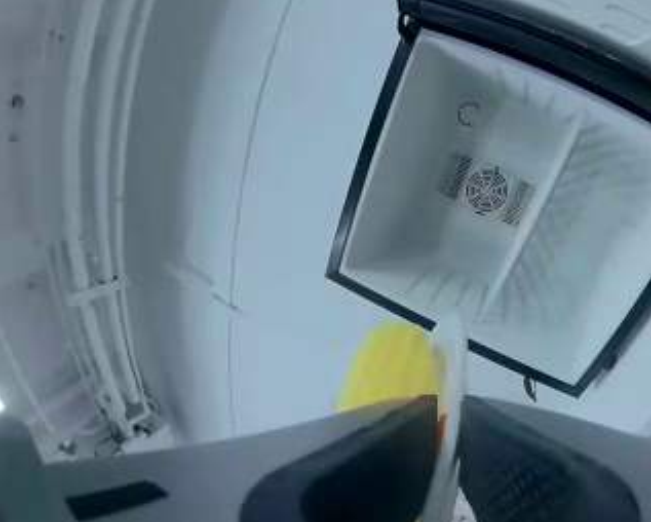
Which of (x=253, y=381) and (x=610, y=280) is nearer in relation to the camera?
(x=610, y=280)

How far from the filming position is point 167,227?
2.03 m

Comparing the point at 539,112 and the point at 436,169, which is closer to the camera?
the point at 539,112

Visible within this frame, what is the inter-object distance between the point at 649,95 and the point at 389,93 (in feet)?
1.06

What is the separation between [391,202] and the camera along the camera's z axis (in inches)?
20.63

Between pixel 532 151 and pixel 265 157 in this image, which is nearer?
pixel 532 151

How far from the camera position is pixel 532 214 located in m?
0.36

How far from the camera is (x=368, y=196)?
0.45m

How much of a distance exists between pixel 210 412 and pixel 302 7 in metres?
2.84

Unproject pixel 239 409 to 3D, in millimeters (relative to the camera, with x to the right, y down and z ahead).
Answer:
(-679, 1075, 2313)

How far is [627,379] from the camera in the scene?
0.27 m

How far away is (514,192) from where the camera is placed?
491mm

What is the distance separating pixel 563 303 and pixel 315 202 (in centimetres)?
102.3

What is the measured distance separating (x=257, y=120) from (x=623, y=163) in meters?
1.38

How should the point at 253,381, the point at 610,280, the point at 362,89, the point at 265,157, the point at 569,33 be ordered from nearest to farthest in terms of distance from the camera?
the point at 569,33 → the point at 610,280 → the point at 362,89 → the point at 265,157 → the point at 253,381

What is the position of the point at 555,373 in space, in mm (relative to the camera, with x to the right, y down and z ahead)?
(327, 179, 362)

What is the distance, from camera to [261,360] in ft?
6.24

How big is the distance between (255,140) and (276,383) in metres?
1.35

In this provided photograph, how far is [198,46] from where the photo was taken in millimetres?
1479

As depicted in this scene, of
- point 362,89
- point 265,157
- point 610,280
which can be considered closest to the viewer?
point 610,280

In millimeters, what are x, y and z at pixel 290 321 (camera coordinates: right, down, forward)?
(-180, 302, 1632)

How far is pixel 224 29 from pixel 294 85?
22.22 inches

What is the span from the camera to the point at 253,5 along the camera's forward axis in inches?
48.26
